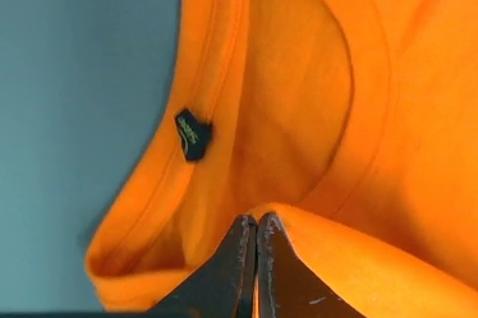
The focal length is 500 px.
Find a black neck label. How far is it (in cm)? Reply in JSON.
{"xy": [194, 134], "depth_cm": 18.9}
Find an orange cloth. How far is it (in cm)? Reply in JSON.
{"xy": [417, 58], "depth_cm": 20.0}
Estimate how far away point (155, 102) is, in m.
0.200
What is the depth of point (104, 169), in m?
0.211
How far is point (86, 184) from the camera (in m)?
0.213
